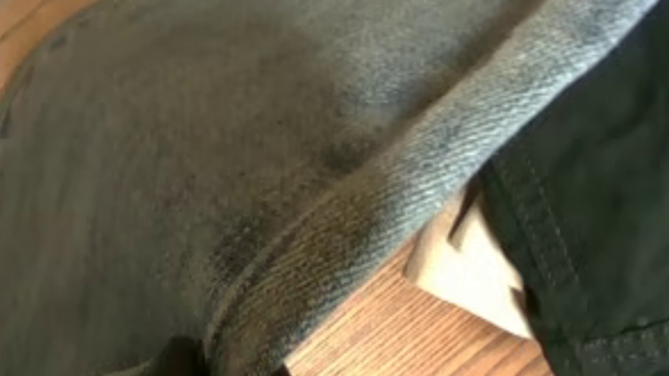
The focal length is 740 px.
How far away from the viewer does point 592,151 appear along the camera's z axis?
8.19 inches

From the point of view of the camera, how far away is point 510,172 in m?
0.21

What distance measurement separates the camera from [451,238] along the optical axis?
0.24 metres

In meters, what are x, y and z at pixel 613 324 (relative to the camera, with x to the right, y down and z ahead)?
(0.080, 0.039, 0.235)

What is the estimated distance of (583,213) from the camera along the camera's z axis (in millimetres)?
216

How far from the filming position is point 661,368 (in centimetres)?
24.5

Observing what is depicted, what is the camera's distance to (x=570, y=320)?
235 millimetres

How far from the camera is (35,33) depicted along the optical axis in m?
0.23

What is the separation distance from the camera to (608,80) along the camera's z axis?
201 millimetres

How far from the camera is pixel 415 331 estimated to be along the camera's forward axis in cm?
32.2

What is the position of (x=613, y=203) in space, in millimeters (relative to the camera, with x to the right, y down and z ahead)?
(74, 4, 215)

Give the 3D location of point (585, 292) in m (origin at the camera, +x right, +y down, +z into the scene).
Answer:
(0.070, 0.029, 0.229)
